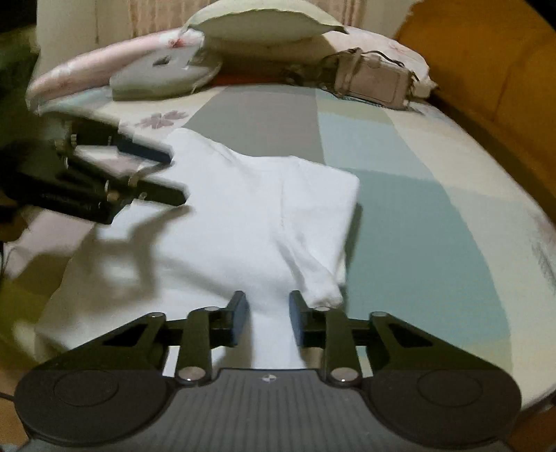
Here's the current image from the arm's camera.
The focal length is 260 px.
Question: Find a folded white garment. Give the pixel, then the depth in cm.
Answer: (250,222), 20 cm

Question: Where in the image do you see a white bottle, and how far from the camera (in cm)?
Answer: I can't see the white bottle here.

